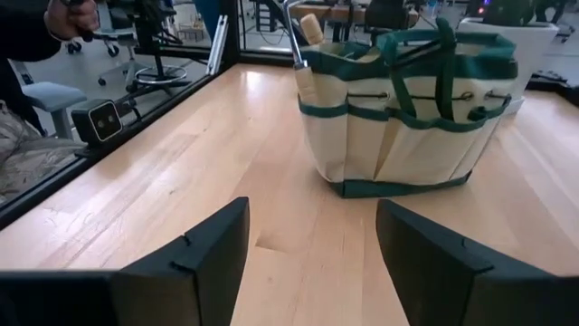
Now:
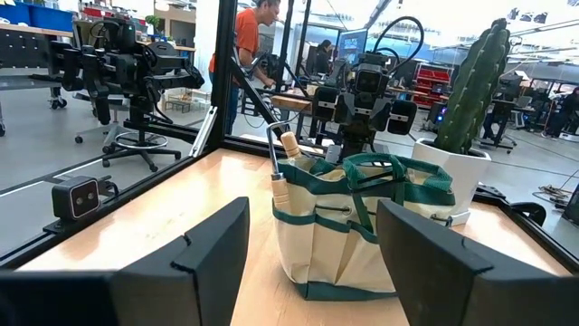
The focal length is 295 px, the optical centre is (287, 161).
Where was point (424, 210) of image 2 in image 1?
[478, 87]
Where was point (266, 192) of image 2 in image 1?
[291, 101]
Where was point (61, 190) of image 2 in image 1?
[80, 114]
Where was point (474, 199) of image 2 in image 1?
[528, 87]
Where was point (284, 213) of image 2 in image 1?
[312, 106]
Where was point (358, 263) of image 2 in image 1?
[399, 155]
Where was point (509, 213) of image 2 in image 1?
[571, 97]
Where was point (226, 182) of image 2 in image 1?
[248, 96]
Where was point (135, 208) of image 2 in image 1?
[158, 129]
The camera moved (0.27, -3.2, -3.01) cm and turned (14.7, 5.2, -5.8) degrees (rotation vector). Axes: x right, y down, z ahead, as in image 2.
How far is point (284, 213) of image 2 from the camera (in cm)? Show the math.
Match in image 1: (312, 106)
Lens distortion: small
Without the rotation = (312, 106) rotated by (-14.7, -5.2, 5.8) degrees = (286, 184)
Shift in y = 184 − 213 = -29 px
Pixels from centre = 184 − 161 = 23 px
Depth = (focal length × move down − pixels from centre × move ahead) ÷ shift = (295 × (-3.2) − 23 × (-3.01)) ÷ (-29) = (-944 − (-69.23)) ÷ (-29) = -874.77 ÷ (-29) = 30.2 cm
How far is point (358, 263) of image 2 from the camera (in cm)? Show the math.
Match in image 1: (399, 155)
Lens distortion: small
Without the rotation = (399, 155) rotated by (-14.7, -5.2, 5.8) degrees = (368, 241)
Shift in y = 241 − 263 = -22 px
Pixels from centre = 241 − 161 = 80 px
Depth = (focal length × move down − pixels from centre × move ahead) ÷ shift = (295 × (-3.2) − 80 × (-3.01)) ÷ (-22) = (-944 − (-240.8)) ÷ (-22) = -703.2 ÷ (-22) = 32.0 cm
